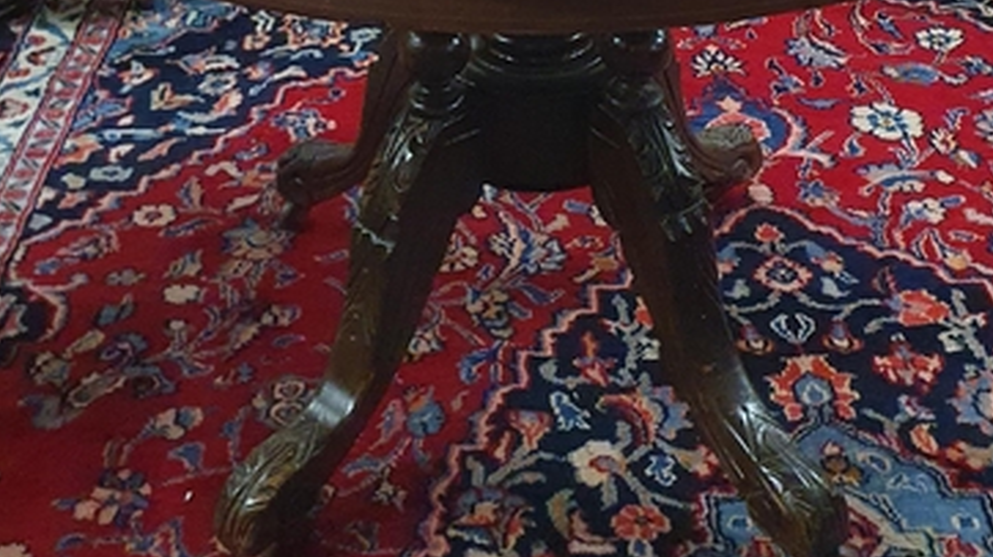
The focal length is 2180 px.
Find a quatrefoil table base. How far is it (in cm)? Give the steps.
Pixel: (530, 146)
Endpoints: (283, 190), (717, 294)
Size in the image = √((717 - 283)² + (294 - 190)²) = 446 px
Physical size ≈ 41.1 cm
Distance from the camera = focal length × physical size / size in the image = 2180 × 41.1 / 446 = 200.9 cm
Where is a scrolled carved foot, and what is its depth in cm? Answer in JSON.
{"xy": [689, 297], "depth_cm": 202.0}
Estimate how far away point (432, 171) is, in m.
2.00
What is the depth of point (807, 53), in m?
2.83
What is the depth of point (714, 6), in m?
1.53
